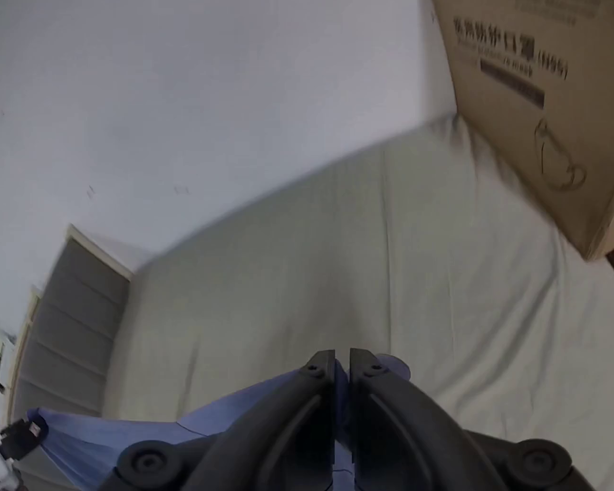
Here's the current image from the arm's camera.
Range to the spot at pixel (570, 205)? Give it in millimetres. It's 310 millimetres away.
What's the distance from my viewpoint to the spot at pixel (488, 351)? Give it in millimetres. The depth is 324 millimetres.
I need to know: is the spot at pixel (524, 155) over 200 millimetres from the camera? yes
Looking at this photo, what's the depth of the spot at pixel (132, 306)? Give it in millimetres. I'd say 950 millimetres.
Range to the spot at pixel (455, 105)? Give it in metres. About 0.667 metres from the camera.
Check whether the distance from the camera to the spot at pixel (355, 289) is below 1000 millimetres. yes
